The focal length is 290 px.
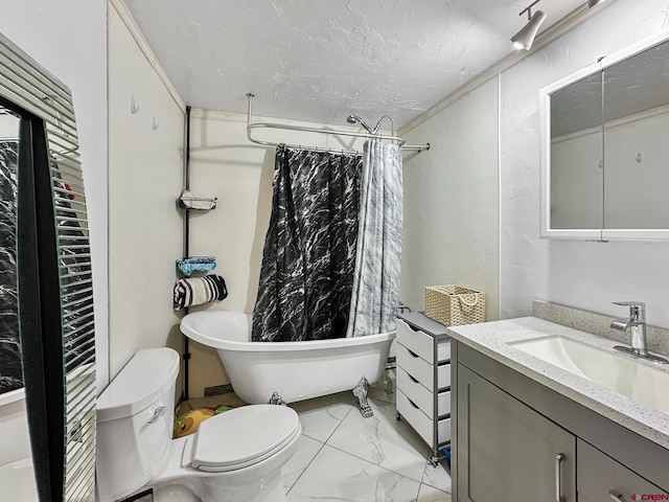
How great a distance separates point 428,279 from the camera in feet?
7.95

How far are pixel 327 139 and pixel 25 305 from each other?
2400 mm

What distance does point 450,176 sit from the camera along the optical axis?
2.15 metres

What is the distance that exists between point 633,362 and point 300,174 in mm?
2114

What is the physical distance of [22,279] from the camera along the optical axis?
0.66 m

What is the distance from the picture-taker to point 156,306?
1728 mm

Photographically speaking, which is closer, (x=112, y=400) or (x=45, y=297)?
(x=45, y=297)

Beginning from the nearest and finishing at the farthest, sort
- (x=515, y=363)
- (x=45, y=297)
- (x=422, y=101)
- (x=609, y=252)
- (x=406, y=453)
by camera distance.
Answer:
(x=45, y=297)
(x=515, y=363)
(x=609, y=252)
(x=406, y=453)
(x=422, y=101)

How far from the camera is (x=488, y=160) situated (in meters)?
1.82

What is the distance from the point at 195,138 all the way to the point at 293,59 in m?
1.13

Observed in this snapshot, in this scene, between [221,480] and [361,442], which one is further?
[361,442]

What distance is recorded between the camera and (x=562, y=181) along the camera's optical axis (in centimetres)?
136

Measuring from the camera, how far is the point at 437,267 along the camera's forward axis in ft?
7.58

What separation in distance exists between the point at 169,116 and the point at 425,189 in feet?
6.40

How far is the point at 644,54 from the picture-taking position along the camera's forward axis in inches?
41.1

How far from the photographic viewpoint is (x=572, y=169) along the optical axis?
133cm

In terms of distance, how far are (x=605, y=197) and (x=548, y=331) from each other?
0.61 m

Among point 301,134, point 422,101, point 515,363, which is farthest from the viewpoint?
point 301,134

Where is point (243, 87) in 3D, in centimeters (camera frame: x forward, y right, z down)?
(196, -61, -109)

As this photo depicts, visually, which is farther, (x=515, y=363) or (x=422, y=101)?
(x=422, y=101)

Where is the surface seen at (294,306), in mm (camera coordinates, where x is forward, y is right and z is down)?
(2260, -311, 431)

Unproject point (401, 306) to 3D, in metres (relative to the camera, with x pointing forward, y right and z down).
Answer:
(2.42, 0.56, 0.46)

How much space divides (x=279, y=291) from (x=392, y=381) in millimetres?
1232
